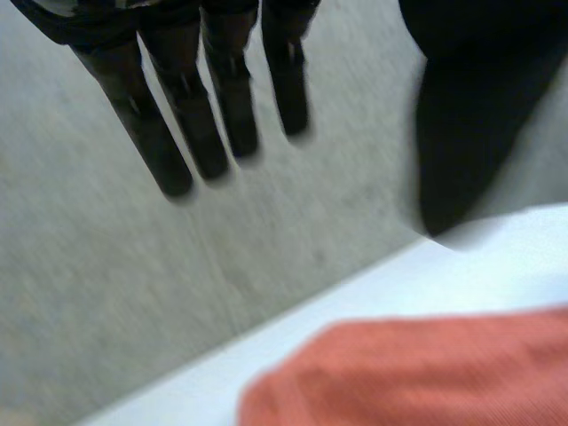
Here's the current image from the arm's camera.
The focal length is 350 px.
Depth reading at point <481, 260>? (Unit: meters)
Answer: Roughly 0.571 meters
closer to camera: point <170, 259> or point <319, 280>?
Answer: Point <170, 259>
Is distance camera to point <414, 294> smaller than 1 meter? Answer yes or no.
Answer: Yes
How much distance separates the camera from point <29, 176>? (Unit: meters)
Answer: Roughly 0.524 meters
